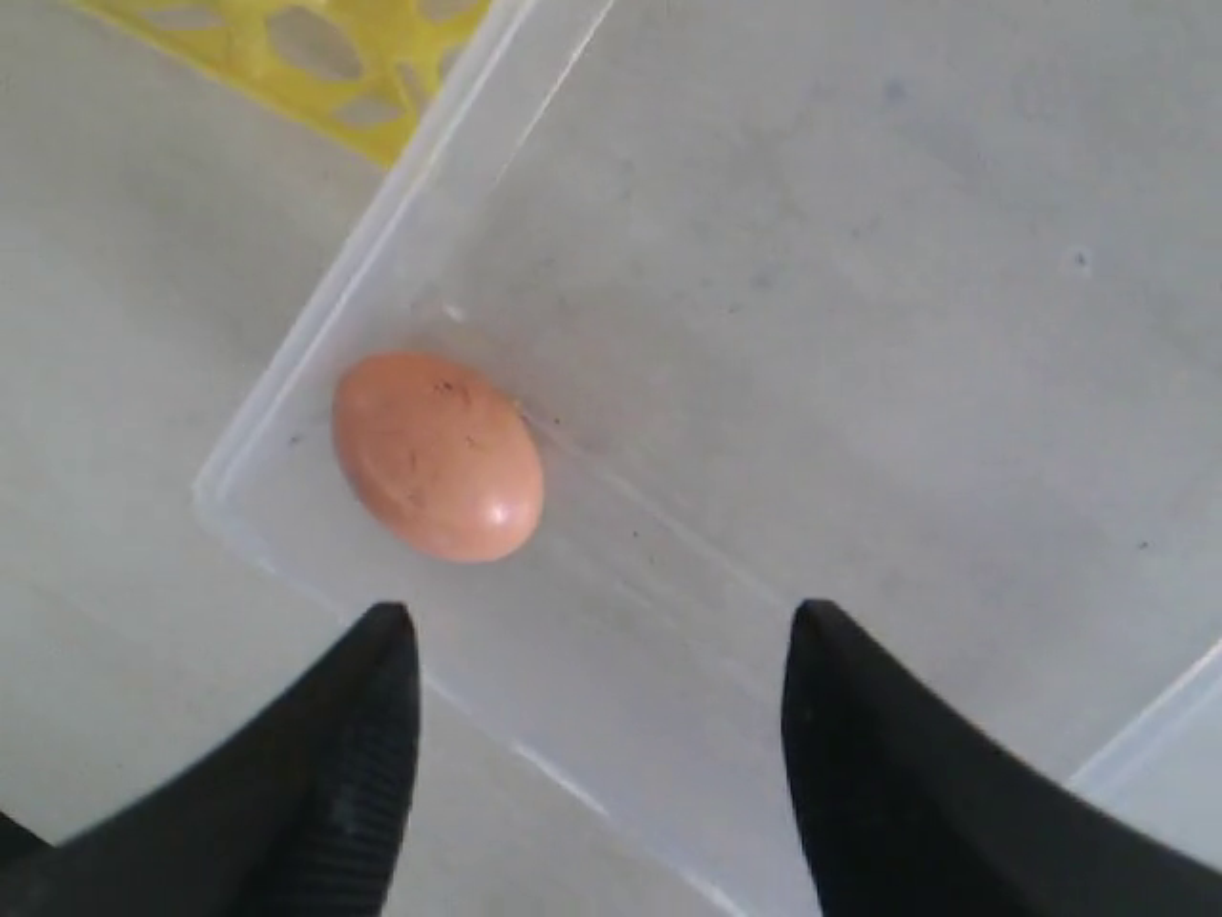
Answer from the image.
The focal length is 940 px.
Question: How wide is the egg near x=436, y=455, for grasping purposes? A rough figure will do.
Answer: For the egg near x=436, y=455, the width is 0.06 m.

Question: distance the egg near x=436, y=455 and the tray near x=361, y=48
A rough figure will do.
Answer: The distance separating the egg near x=436, y=455 and the tray near x=361, y=48 is roughly 0.11 m.

